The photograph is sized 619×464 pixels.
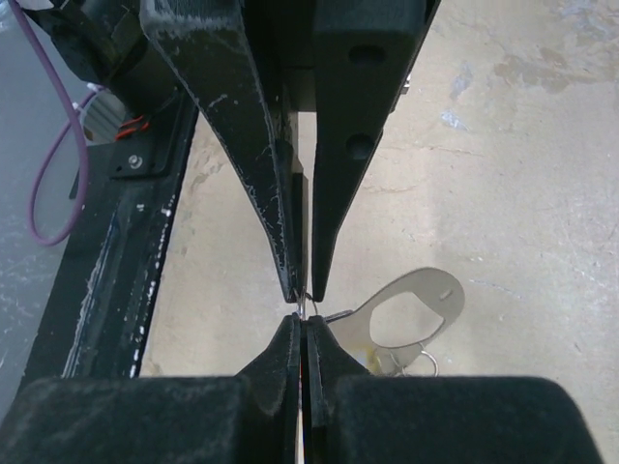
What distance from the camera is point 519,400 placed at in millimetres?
33

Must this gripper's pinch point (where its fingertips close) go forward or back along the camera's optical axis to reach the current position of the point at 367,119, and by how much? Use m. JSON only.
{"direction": "back", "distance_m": 0.041}

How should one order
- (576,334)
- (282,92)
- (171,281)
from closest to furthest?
(282,92)
(576,334)
(171,281)

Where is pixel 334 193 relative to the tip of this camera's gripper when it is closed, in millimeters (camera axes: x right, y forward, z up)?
(9, -17, 40)

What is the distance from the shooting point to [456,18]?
15.37 inches

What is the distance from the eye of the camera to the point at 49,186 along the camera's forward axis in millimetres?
454

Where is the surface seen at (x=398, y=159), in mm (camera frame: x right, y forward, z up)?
(74, 347, 60)

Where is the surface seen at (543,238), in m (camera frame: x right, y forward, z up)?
(0.161, 0.287, -0.004)

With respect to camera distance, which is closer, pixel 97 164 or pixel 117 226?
pixel 117 226

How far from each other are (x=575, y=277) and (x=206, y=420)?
30.0 cm

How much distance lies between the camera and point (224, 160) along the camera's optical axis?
0.403 meters

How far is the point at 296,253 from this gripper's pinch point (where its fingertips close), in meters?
0.021

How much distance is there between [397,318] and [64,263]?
318 millimetres

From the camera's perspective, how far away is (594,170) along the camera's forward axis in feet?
0.970

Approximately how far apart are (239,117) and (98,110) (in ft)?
1.468

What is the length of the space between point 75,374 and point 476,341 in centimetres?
31.9

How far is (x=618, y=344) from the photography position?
0.816 ft

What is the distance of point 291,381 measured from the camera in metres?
0.083

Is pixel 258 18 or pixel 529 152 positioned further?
pixel 529 152

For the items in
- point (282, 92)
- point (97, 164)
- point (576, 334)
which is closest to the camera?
point (282, 92)

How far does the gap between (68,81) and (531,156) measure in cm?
52.9

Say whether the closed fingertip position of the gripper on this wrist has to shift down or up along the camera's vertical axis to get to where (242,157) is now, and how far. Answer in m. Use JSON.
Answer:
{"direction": "up", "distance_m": 0.050}

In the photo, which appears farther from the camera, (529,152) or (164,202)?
(164,202)

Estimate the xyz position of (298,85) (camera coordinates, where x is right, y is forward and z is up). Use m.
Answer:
(-0.003, 0.125, 0.043)

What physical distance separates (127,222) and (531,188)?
1.155 feet

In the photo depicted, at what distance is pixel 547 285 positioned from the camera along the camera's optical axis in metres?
0.274

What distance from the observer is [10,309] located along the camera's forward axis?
0.397 meters
